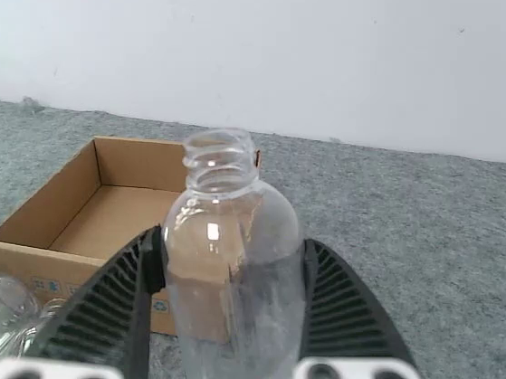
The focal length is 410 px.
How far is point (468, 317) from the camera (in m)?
0.243
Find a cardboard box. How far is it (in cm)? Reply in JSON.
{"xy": [36, 207], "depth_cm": 29.1}
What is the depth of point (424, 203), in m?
0.334
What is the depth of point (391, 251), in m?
0.290
